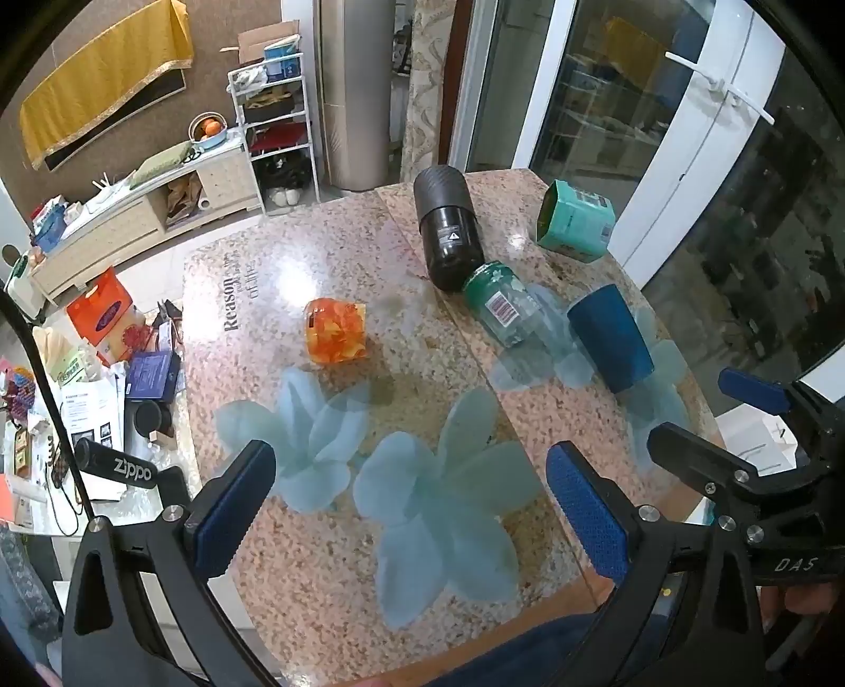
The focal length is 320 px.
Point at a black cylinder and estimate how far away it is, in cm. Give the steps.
Position in the image: (441, 194)
Opposite edges: (420, 234), (476, 222)
Size in pixels = sqrt((476 - 420)**2 + (234 - 222)**2) = 57 px
Actual size ~ 6.6 cm
Distance from the camera = focal length * actual size / size in pixels = 320 * 6.6 / 57 = 37.1 cm
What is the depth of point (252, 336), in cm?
33.9
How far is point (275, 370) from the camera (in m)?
0.32
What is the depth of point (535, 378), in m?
0.34
